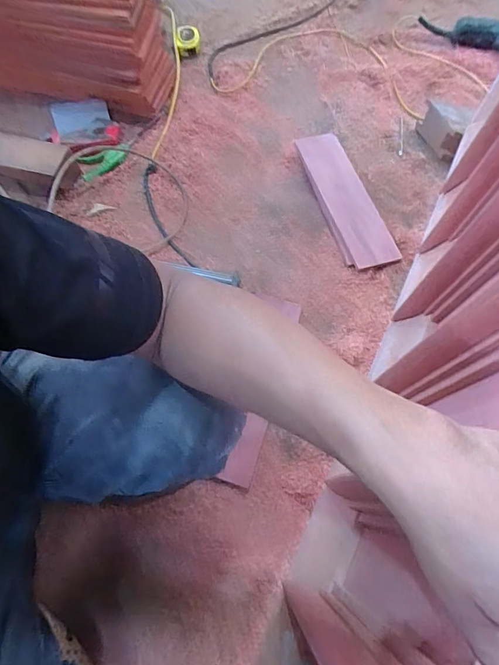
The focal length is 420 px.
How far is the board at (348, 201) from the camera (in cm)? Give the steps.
Edge pixels: (311, 136), (377, 267)
Physical size across the line of sight: about 32.0 cm
Apparent size = sqrt((377 - 311)^2 + (267 - 136)^2) = 147 px
Depth = focal length * physical size / apparent size = 420 * 32.0 / 147 = 91.4 cm
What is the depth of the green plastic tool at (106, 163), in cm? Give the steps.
Edge pixels: (79, 162), (128, 146)
Physical size across the line of sight: about 11.5 cm
Apparent size = sqrt((128 - 79)^2 + (162 - 146)^2) = 52 px
Depth = focal length * physical size / apparent size = 420 * 11.5 / 52 = 92.9 cm
